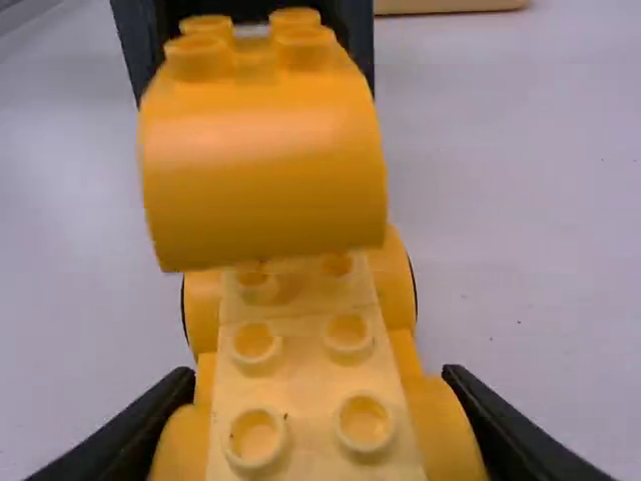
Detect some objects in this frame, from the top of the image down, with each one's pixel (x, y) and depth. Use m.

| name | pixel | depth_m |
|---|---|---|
| yellow curved toy brick | [249, 148] | 0.049 |
| yellow toy brick vehicle | [261, 164] | 0.050 |

